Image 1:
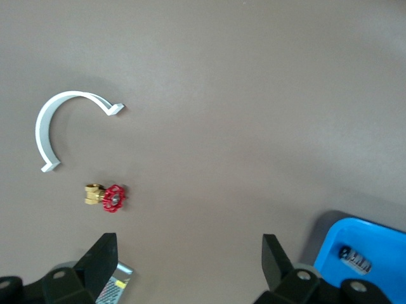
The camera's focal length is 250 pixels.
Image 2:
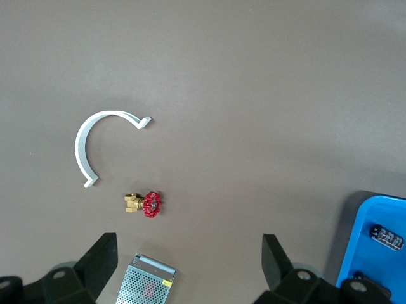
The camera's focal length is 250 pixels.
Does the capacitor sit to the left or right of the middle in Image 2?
right
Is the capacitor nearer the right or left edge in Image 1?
right
